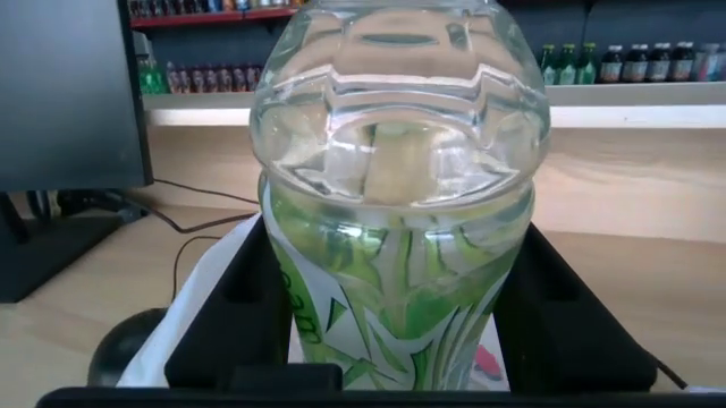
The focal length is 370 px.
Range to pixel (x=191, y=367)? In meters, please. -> ~0.065 meters
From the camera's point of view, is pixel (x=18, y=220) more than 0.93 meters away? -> no
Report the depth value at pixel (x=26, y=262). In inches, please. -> ~17.4 inches
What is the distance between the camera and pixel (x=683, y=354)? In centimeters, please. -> ~28.9 centimeters
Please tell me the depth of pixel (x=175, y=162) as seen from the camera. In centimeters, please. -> ~55.3 centimeters
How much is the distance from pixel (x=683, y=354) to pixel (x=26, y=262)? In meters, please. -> ~0.672 meters
